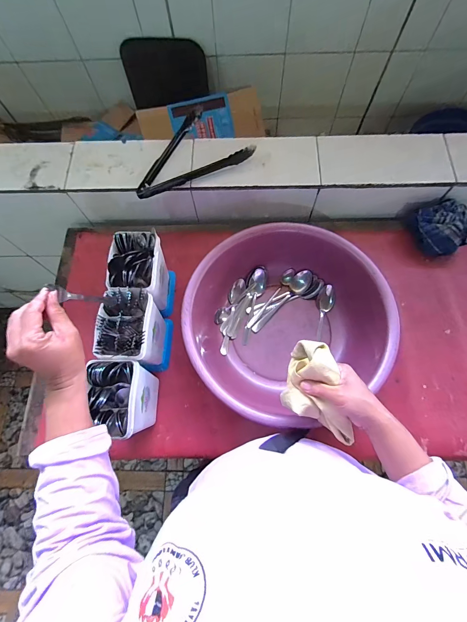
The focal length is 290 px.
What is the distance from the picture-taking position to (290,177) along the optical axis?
0.684 m

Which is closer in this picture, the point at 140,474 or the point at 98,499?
the point at 98,499

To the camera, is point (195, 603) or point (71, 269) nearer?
point (195, 603)

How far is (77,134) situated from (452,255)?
5.471 feet

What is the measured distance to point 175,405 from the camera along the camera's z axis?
0.626 m

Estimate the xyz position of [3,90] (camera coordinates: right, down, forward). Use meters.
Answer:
(-1.147, -1.100, 1.463)

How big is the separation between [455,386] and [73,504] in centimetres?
71.7

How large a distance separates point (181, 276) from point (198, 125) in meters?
0.888

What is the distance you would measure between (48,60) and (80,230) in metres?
1.180

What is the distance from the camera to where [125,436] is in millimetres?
463

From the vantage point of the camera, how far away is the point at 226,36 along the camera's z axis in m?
1.248

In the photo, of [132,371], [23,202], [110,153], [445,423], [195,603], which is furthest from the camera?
[23,202]

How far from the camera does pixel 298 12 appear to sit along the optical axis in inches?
46.38

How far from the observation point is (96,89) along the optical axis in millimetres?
1419

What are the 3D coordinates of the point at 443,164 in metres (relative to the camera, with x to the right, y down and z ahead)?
(0.493, -0.344, 0.689)

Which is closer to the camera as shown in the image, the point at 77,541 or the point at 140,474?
the point at 77,541

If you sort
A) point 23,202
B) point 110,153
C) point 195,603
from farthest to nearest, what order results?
point 23,202 → point 110,153 → point 195,603

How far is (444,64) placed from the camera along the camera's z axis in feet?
4.283

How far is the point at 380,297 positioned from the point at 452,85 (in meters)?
1.538

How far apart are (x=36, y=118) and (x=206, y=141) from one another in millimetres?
1468

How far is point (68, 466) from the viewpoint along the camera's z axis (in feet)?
1.057

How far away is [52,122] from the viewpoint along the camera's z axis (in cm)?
161.6

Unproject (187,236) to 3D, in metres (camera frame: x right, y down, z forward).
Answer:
(-0.117, -0.192, 0.755)
